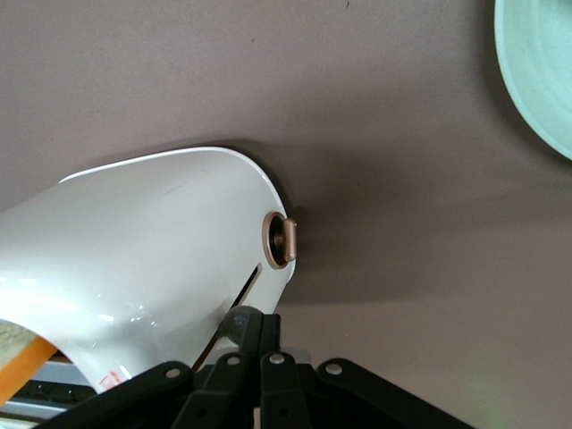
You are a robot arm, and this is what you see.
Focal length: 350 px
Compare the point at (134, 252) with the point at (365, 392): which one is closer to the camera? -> That's the point at (365, 392).
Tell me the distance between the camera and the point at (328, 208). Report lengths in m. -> 0.262 m, roughly.
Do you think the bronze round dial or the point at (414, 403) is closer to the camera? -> The point at (414, 403) is closer to the camera.
